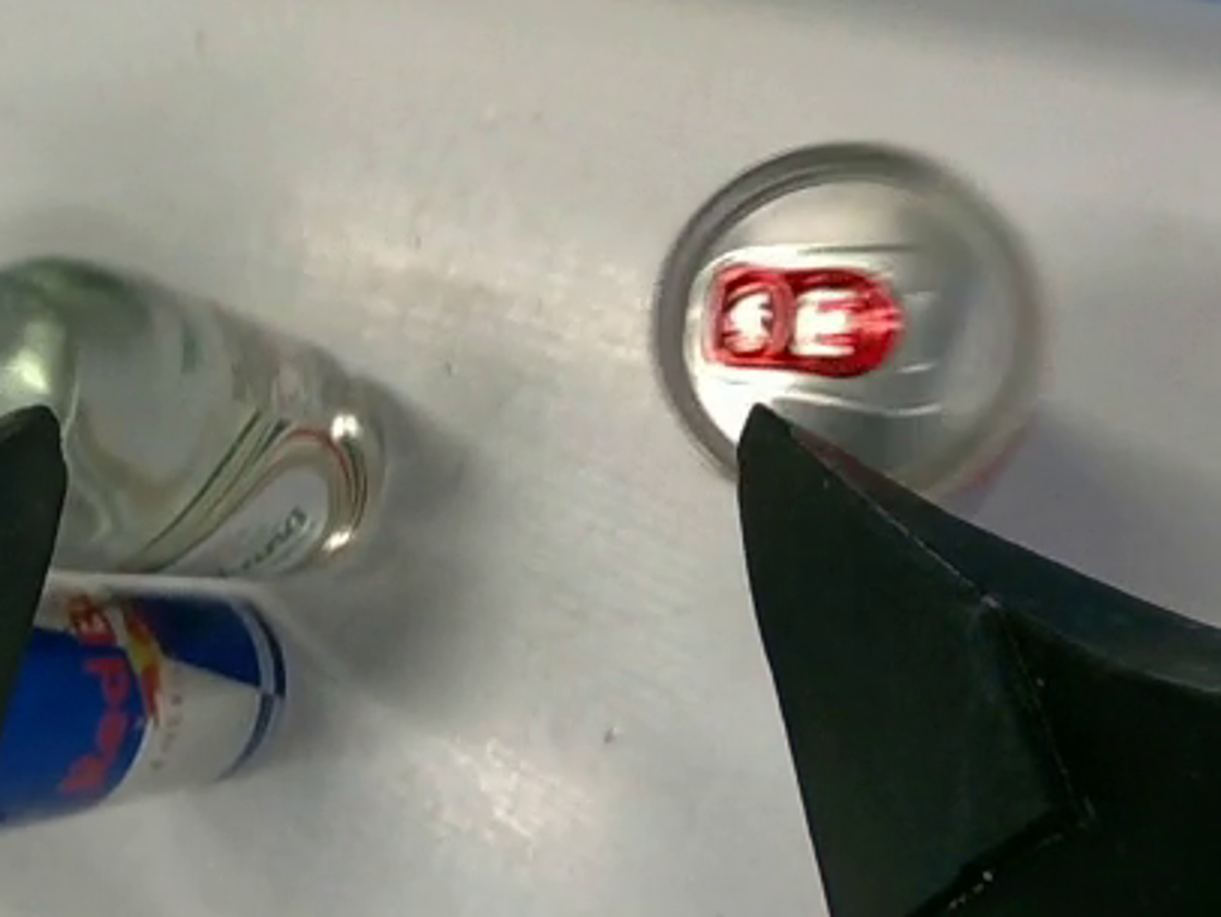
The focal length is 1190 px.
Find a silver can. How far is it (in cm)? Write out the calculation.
Location: (849, 290)
Edges: (661, 289), (1042, 339)
Size in pixels = sqrt((1042 - 661)**2 + (339 - 289)**2) = 384 px
Physical size ~ 4.9 cm
Distance = focal length * physical size / size in pixels = 1190 * 4.9 / 384 = 15.2 cm
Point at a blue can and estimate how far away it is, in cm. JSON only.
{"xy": [142, 696], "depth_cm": 26.1}
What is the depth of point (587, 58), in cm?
33.1
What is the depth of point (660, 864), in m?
0.274
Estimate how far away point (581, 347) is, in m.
0.312
